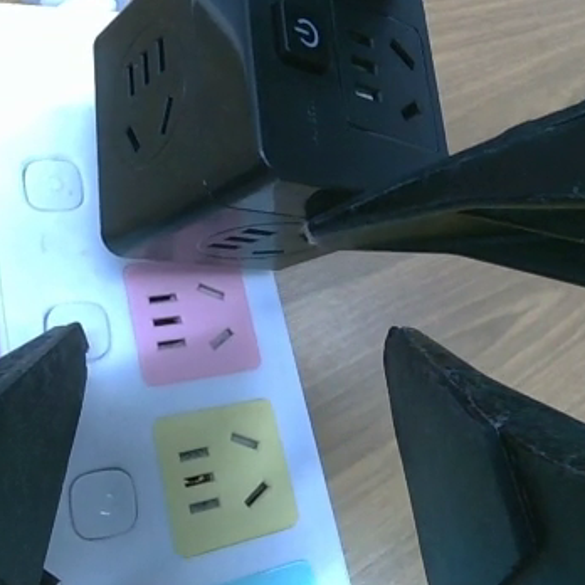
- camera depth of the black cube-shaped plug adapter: 11.2 cm.
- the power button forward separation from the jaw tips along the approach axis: 2.7 cm.
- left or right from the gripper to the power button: Right.
